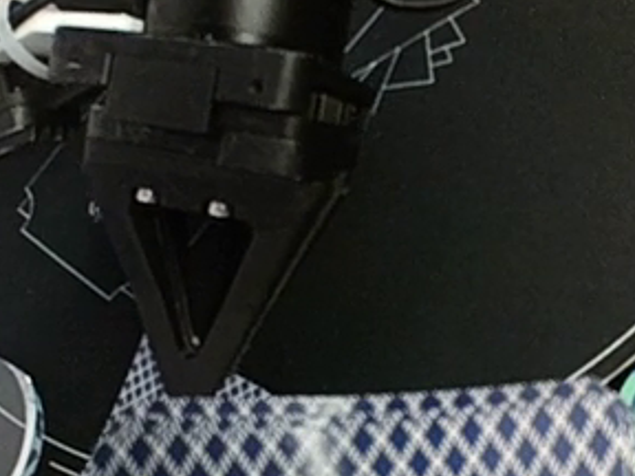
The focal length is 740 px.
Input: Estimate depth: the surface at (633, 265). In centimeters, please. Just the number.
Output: 20
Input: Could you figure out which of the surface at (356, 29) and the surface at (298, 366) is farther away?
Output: surface at (356, 29)
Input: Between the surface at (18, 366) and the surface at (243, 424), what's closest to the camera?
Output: surface at (243, 424)
